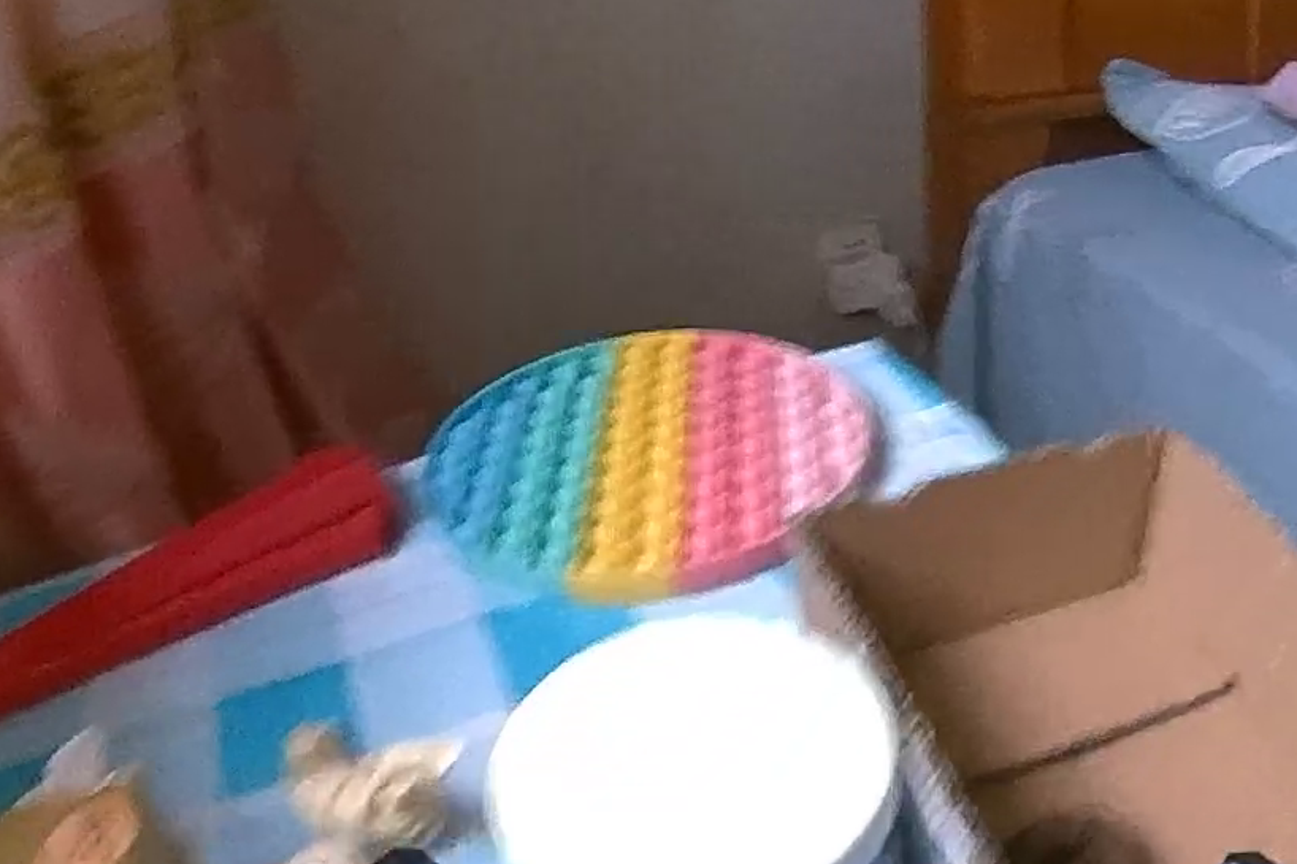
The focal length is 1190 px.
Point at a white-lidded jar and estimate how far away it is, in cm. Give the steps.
Location: (695, 795)
Edges: (495, 839), (893, 834)
Size in pixels = √((893 - 495)² + (839 - 834)²) = 398 px
True size ≈ 9.0 cm
Distance from the camera = focal length · true size / size in pixels = 1190 · 9.0 / 398 = 26.9 cm
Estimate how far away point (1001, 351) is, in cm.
111.5
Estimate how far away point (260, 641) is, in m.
0.42
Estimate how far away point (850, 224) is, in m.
1.26
